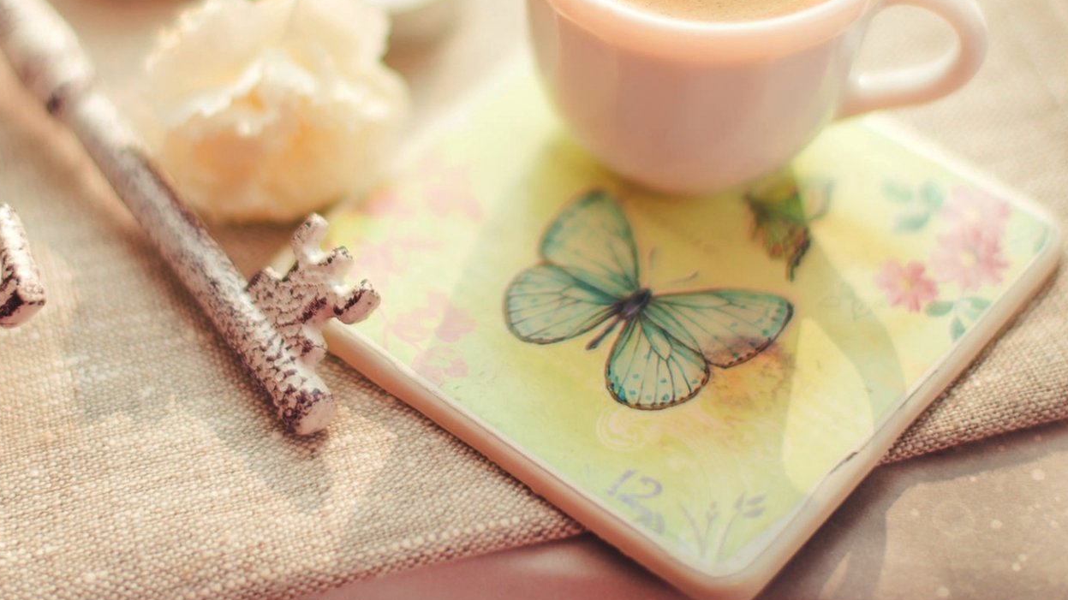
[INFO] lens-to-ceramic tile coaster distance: 26 cm
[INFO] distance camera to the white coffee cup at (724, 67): 24 cm
